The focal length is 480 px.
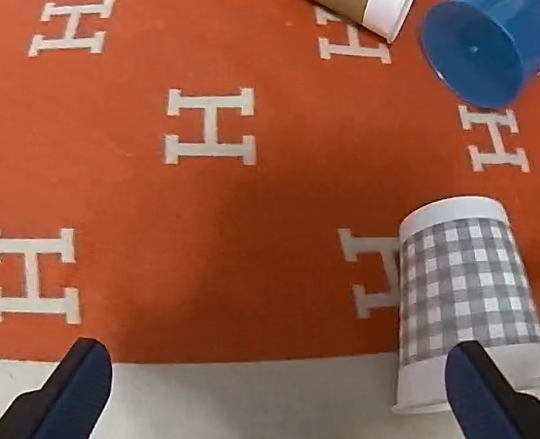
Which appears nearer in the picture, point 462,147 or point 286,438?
point 286,438

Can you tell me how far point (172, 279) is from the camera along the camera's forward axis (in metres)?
0.215

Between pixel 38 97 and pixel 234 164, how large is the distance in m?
0.117

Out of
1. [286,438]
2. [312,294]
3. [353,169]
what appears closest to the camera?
[286,438]

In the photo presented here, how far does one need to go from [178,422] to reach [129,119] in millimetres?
152

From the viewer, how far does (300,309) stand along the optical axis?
21.9 centimetres

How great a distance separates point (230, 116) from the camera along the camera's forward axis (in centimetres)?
24.8

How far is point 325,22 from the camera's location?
28.3 centimetres

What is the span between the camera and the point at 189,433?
0.192 m

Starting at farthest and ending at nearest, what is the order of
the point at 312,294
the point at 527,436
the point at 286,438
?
the point at 312,294 > the point at 286,438 > the point at 527,436

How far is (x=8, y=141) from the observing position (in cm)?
22.3

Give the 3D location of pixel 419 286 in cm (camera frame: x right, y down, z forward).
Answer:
(6.2, 2.8, 19.1)

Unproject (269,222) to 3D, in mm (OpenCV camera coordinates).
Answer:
(0, 1, 232)

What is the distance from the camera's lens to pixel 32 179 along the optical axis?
8.63 inches

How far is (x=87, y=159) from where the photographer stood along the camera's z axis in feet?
0.747

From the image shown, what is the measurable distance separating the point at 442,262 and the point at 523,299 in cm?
3.8

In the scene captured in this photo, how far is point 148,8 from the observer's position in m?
0.266

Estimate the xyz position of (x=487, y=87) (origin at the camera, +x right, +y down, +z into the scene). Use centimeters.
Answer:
(13.2, -8.0, 26.0)

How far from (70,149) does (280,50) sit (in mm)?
132

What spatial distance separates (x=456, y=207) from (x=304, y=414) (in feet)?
0.374

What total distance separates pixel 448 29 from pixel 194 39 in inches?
6.02

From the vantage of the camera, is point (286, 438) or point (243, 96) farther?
point (243, 96)

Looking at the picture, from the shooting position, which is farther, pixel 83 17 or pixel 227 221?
pixel 83 17
